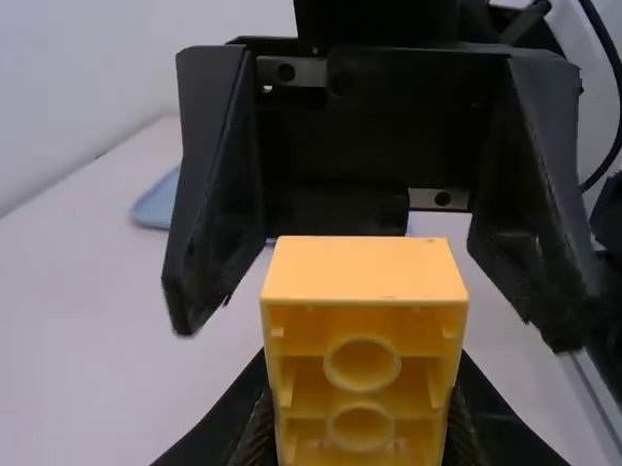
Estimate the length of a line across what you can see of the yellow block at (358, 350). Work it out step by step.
Physical size ≈ 3.1 cm
Edges: (265, 350), (461, 350)
Size in pixels = 461 - 265 = 196 px
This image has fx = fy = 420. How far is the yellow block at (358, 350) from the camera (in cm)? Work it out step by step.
Distance = focal length * physical size / size in pixels = 420 * 3.1 / 196 = 6.6 cm
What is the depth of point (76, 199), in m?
0.572
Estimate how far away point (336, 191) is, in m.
0.145
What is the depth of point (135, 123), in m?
0.814
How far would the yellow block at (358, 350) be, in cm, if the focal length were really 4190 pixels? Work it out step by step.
Distance = focal length * physical size / size in pixels = 4190 * 3.1 / 196 = 66.3 cm
